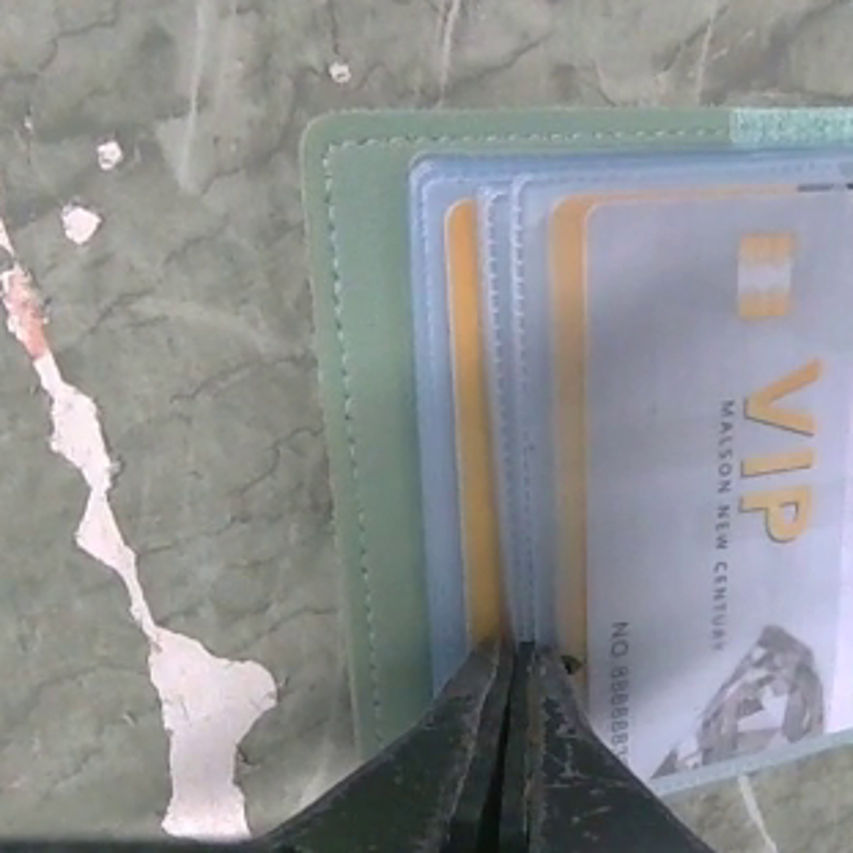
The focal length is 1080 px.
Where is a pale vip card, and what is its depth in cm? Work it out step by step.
Position in the image: (739, 344)
Endpoints: (743, 193), (743, 755)
Span in the image = 755 - 193 = 562 px
True span: about 8.6 cm
Distance from the camera = focal length * true span / span in the image = 1080 * 8.6 / 562 = 16.5 cm
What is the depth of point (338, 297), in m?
0.138
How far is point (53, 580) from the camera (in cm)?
13.7
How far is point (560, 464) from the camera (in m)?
0.150
